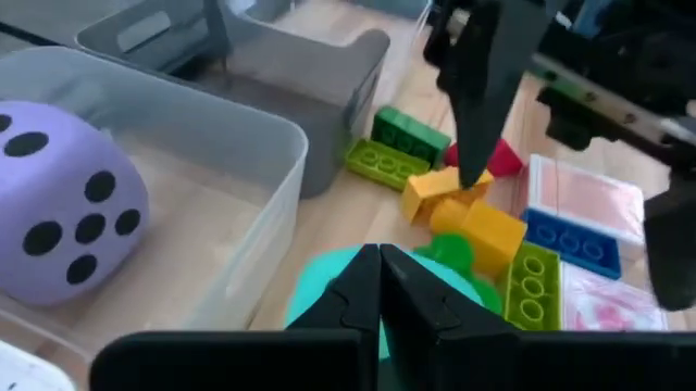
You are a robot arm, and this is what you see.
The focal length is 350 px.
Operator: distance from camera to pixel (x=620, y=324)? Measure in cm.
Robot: Around 20.8 centimeters.
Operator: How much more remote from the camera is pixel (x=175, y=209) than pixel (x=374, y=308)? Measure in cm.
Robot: Around 18.4 centimeters.
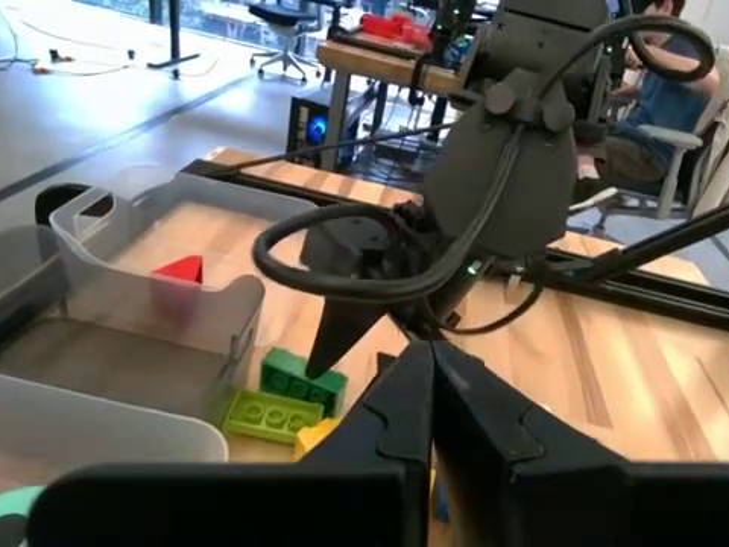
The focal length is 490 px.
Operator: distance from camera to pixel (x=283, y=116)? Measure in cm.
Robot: Around 362.3 centimeters.
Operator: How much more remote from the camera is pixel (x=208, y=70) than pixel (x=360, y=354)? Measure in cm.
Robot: Around 387.9 centimeters.
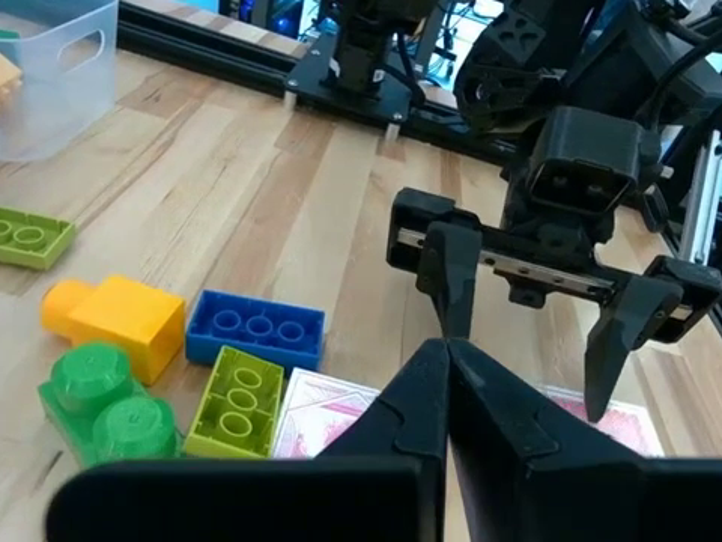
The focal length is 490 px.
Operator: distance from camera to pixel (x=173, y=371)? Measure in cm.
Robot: Around 24.8 centimeters.
